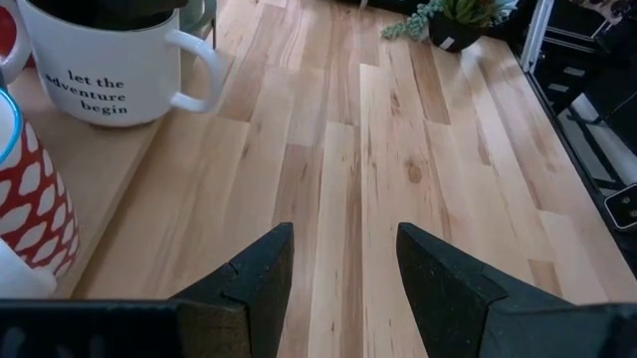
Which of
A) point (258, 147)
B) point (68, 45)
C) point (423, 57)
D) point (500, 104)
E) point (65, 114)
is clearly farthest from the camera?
point (423, 57)

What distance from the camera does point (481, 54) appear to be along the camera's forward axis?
23.57 inches

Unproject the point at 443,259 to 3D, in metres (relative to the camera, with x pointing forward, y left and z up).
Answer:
(0.077, -0.029, -0.019)

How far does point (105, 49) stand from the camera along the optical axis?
0.206 metres

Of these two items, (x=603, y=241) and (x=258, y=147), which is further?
(x=603, y=241)

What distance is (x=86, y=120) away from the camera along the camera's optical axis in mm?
249

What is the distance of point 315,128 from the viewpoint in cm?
38.6

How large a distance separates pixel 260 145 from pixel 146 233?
0.142 m

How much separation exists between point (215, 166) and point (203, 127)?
0.182 ft

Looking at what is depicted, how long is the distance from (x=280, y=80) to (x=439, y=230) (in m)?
0.273

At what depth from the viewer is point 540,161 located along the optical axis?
0.443 m

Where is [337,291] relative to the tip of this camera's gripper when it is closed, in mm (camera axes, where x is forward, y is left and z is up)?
(164, -4, -75)

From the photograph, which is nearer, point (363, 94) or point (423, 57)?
point (363, 94)

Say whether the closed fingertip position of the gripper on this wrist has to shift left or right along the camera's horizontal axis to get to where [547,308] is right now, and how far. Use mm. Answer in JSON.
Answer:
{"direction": "right", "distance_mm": 23}

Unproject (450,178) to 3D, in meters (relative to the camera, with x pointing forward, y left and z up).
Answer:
(0.385, -0.155, 0.004)

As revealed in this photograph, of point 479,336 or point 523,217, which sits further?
point 523,217

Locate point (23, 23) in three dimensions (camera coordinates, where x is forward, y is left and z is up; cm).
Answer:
(23.9, 22.2, 11.8)

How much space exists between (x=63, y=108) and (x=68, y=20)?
0.235 feet

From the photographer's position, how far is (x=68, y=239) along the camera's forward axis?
0.184 m

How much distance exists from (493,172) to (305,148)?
0.797 ft

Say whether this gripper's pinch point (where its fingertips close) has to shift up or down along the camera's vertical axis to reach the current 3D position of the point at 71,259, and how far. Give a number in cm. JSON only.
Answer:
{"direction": "down", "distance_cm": 2.8}

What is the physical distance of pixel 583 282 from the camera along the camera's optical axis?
334 mm

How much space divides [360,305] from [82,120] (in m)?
0.281

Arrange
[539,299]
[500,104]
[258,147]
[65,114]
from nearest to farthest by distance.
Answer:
[539,299]
[65,114]
[258,147]
[500,104]

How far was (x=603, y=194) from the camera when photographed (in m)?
0.411

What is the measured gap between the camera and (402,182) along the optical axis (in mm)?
365

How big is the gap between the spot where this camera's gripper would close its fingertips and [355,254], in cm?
19.7
